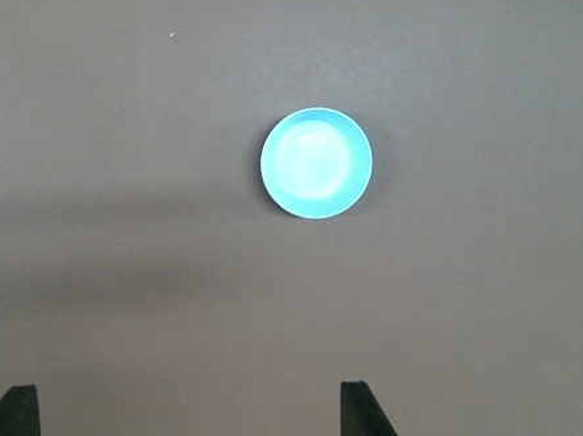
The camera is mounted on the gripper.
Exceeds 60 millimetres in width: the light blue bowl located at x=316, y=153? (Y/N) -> Y
